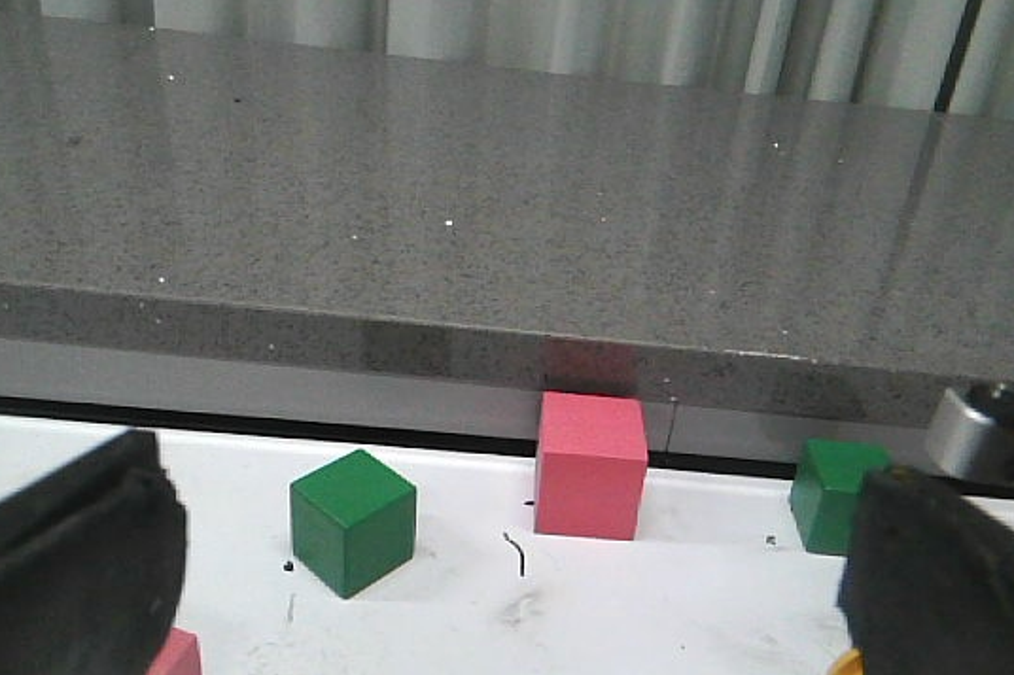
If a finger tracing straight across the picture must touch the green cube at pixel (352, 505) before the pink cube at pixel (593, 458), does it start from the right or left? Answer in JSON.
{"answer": "left"}
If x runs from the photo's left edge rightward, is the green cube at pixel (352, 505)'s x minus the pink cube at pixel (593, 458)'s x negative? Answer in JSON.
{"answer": "yes"}
